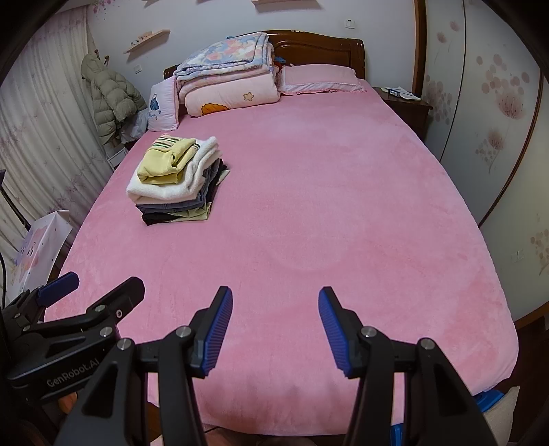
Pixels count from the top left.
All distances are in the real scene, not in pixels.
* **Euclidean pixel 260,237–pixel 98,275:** 25 inches
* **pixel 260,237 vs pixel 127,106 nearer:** Pixel 260,237
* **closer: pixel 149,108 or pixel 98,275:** Pixel 98,275
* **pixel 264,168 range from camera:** 29 inches
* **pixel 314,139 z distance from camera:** 33 inches
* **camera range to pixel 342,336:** 3 inches
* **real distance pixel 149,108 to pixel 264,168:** 46 inches
